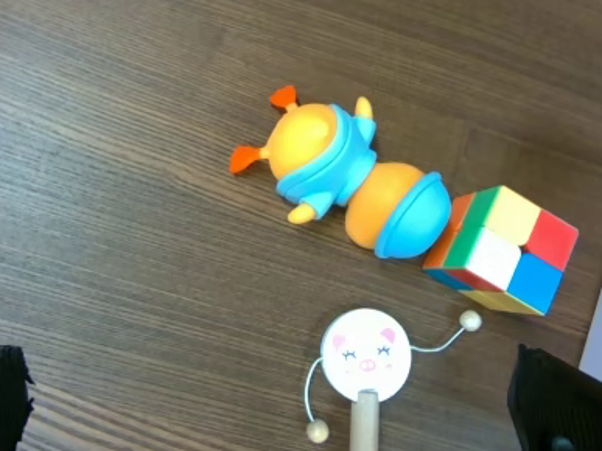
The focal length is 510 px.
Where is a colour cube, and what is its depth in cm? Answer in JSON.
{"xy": [497, 258], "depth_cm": 25.2}
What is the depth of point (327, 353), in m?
0.273
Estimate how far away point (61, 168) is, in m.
0.277
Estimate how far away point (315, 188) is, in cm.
26.3
